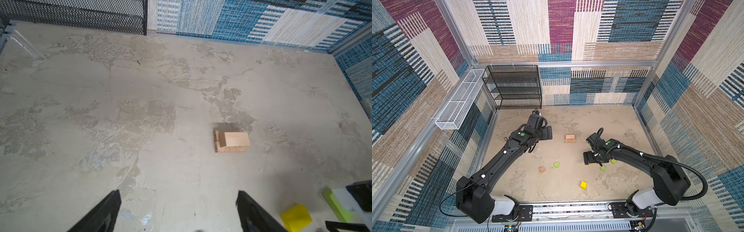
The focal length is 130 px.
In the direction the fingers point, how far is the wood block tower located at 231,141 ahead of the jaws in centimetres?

About 16.8 centimeters

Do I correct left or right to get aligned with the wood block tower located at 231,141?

Right

